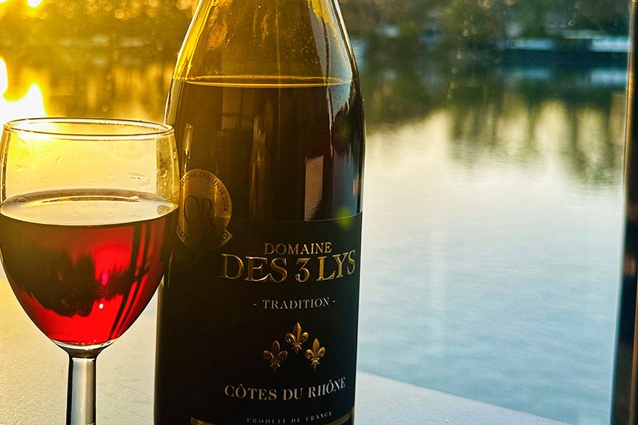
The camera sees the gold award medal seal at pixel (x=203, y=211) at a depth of 44.1 centimetres.
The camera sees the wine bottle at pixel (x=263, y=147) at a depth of 45.9 centimetres.
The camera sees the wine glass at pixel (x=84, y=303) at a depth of 40.5 centimetres.
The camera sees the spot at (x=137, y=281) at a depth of 41.0 centimetres.
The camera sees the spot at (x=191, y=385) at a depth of 43.5 centimetres.
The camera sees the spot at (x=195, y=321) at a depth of 43.5 centimetres.
